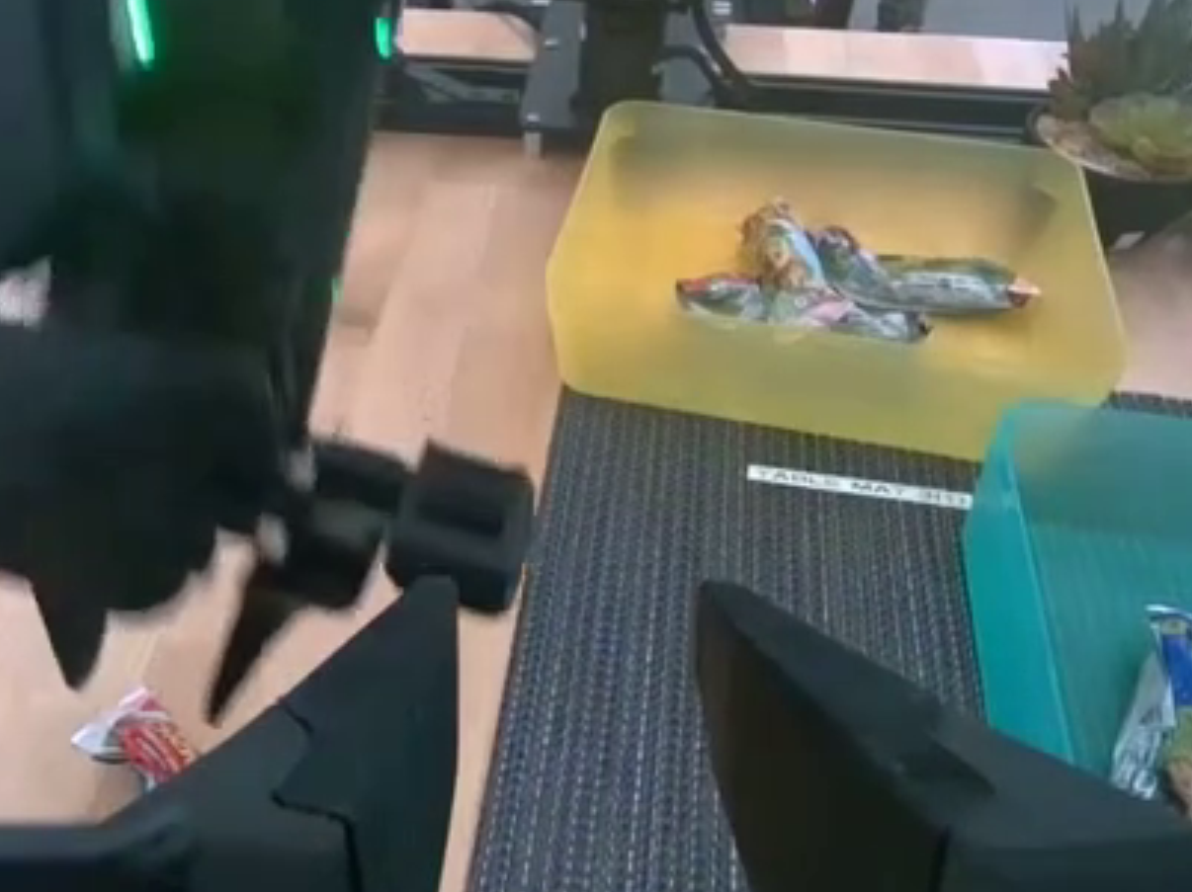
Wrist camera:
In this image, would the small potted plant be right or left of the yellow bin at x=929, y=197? right
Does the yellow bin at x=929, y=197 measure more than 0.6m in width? no
